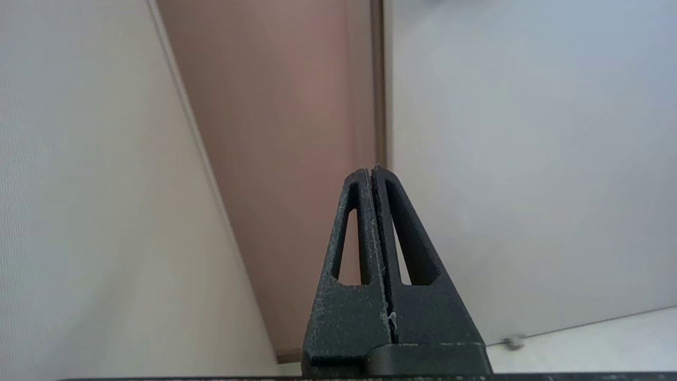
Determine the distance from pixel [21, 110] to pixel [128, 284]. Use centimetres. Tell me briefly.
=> About 15.3 cm.
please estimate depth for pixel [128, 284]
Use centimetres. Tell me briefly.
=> Approximately 28.9 cm.
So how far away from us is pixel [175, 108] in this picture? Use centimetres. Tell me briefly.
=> About 43.4 cm from the camera.
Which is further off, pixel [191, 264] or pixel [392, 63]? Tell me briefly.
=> Pixel [392, 63] is the farther one.
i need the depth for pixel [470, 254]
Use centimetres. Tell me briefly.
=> Looks like 70.6 cm.
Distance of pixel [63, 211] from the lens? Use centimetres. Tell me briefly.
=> I'd say 23.0 cm.
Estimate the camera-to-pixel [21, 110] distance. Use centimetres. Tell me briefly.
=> Estimated at 20.7 cm.
